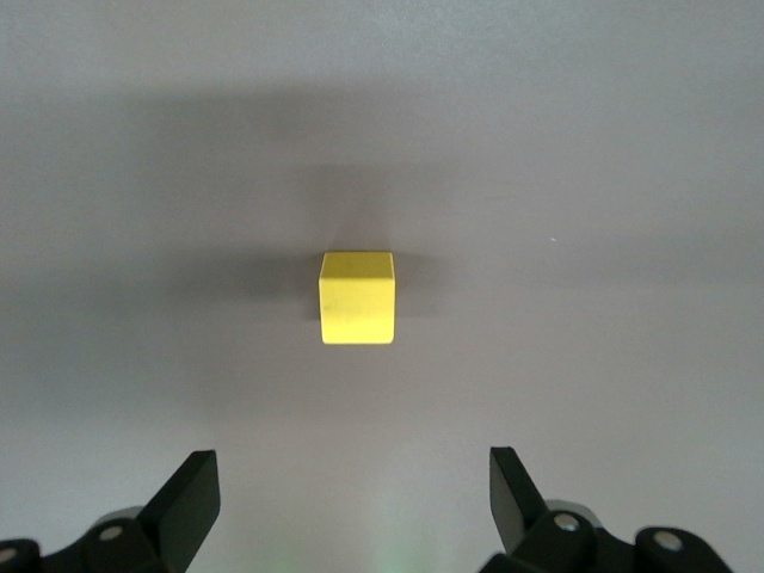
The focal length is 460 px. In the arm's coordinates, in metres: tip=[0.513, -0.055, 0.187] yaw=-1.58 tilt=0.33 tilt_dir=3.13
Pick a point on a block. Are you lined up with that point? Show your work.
Block: pixel (357, 297)
Going straight down, the gripper lands at: (365, 285)
Error right in the picture ≈ -0.006 m
Error up in the picture ≈ -0.008 m
Picture right, in the arm's axes = (cos(yaw), sin(yaw)) = (cos(-1.58), sin(-1.58)) = (-0.009, -1.000)
Picture up, in the arm's axes = (-sin(yaw), cos(yaw)) = (1.000, -0.009)
Move = error right * picture right + error up * picture up = -0.006 * (-0.009, -1.000) + (-0.008) * (1.000, -0.009) = (-0.008, 0.006) m
New position = tip + move = (0.513, -0.055) + (-0.008, 0.006) = (0.505, -0.049) m
Length of the move = sqrt((-0.008)^2 + 0.006^2) = 0.010 m
Lined up (within 0.02 m)? 0.010 < 0.02, so yes
